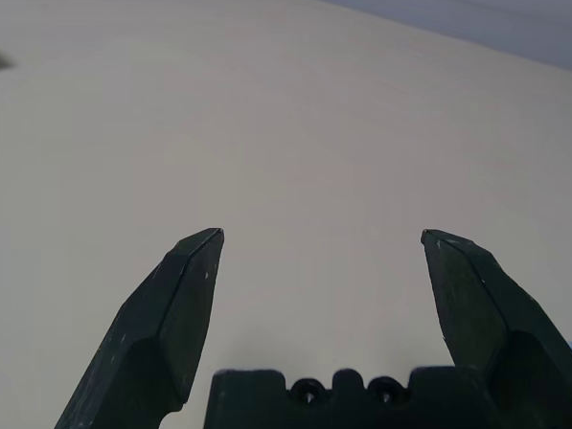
**Question:** Is pixel (x=368, y=194) farther from the camera than pixel (x=51, y=187), or is it the other way around?
1. pixel (x=368, y=194)
2. pixel (x=51, y=187)
**Answer:** 1

**Question:** How much distance separates the camera from pixel (x=538, y=179)?
1. 79.3 centimeters
2. 41.1 centimeters
3. 295.7 centimeters
4. 153.1 centimeters
**Answer:** 2

**Question:** Is pixel (x=335, y=305) nearer than 13 centimeters to the camera or not?
1. No
2. Yes
**Answer:** 1

**Question:** How far away does pixel (x=531, y=281) sit from the point where this was shot?
1. 29.6 centimeters
2. 14.8 centimeters
**Answer:** 1

**Question:** Kindly provide the distance between pixel (x=51, y=187) and pixel (x=37, y=97).
1. 7.2 centimeters
2. 1.6 centimeters
3. 3.4 centimeters
4. 15.3 centimeters
**Answer:** 4

**Question:** Estimate the true distance between pixel (x=538, y=179) and pixel (x=335, y=305).
1. 64.6 centimeters
2. 31.5 centimeters
**Answer:** 2

